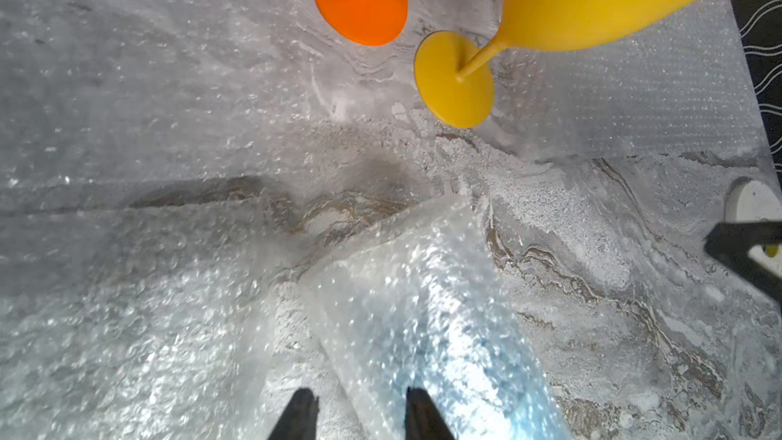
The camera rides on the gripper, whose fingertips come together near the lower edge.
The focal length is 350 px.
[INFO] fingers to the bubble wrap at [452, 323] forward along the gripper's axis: 2.8 in
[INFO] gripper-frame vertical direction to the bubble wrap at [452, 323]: down
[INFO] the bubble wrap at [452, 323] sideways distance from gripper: 1.7 in right
